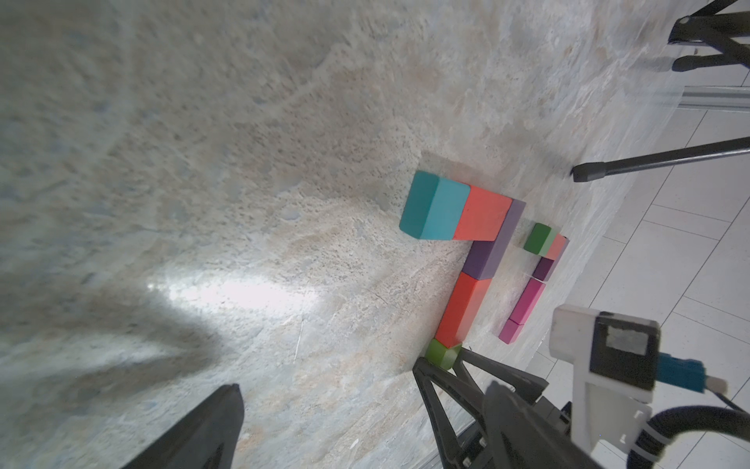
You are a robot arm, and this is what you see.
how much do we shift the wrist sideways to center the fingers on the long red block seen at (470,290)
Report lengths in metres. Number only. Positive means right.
+0.080

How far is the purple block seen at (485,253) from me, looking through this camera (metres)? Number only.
0.190

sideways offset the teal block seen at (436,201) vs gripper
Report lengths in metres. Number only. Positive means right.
+0.034

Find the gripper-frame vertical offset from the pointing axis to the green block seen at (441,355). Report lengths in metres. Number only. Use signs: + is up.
-0.084

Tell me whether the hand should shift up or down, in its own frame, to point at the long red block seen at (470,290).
down

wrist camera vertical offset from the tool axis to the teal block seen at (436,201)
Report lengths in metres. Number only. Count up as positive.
+0.050

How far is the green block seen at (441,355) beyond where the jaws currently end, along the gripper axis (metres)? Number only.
0.092

